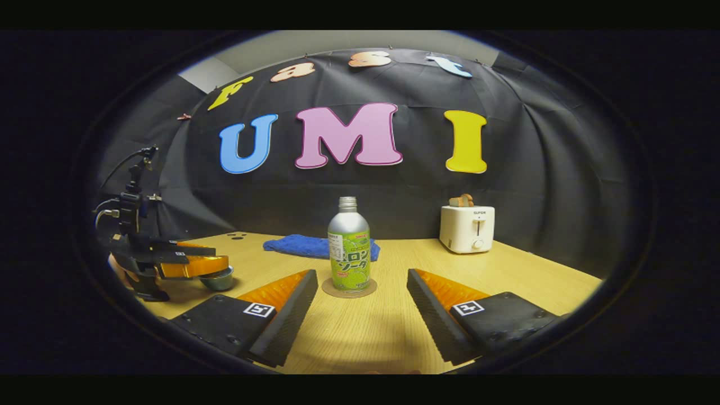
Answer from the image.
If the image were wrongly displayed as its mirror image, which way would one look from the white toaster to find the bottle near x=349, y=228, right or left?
right

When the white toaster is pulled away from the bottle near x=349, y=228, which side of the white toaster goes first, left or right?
right

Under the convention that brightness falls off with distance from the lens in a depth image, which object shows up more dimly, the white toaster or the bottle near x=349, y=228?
the white toaster

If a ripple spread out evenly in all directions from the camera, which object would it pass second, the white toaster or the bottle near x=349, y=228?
the white toaster

